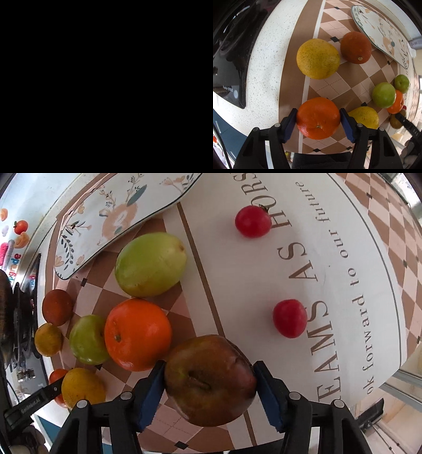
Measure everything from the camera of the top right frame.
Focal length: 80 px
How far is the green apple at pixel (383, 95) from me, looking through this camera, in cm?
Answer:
Somewhere near 10.2 cm.
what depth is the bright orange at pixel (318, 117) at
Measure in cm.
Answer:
The depth is 8.8 cm.
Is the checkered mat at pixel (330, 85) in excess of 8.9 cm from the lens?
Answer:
Yes.
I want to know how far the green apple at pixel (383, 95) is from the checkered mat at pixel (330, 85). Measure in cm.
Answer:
Around 9.7 cm.
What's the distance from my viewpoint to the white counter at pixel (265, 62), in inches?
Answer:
The depth is 4.5 in.
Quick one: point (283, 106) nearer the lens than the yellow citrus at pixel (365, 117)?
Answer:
No.
